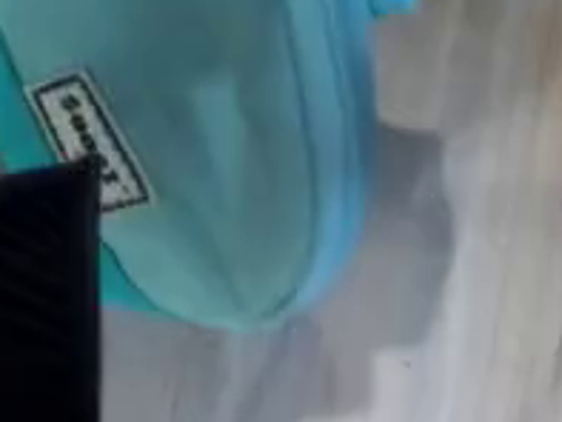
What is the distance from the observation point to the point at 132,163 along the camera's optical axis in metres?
0.222

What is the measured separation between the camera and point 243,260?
0.229 metres

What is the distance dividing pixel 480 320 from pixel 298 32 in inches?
6.08

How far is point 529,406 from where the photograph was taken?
1.091 ft

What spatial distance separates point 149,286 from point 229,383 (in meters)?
0.058

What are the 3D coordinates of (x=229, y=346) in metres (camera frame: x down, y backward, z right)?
(0.037, -0.291, -0.015)

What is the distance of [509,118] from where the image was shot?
322 millimetres

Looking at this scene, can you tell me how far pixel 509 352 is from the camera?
328 mm

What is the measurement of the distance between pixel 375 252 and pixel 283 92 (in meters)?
0.114

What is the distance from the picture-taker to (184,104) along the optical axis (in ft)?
0.687

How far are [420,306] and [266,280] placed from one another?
95mm

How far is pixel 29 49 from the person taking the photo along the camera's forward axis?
0.708ft

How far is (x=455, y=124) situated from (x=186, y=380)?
0.108m

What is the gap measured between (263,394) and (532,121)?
11.5 cm

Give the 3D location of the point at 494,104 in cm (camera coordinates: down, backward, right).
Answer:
(-3.2, -32.0, 6.2)

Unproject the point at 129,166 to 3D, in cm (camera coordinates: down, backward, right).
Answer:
(-0.9, -22.3, -3.3)

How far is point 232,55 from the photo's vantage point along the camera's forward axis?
0.200 m

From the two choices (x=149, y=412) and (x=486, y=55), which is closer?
(x=149, y=412)

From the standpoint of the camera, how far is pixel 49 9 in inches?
8.22
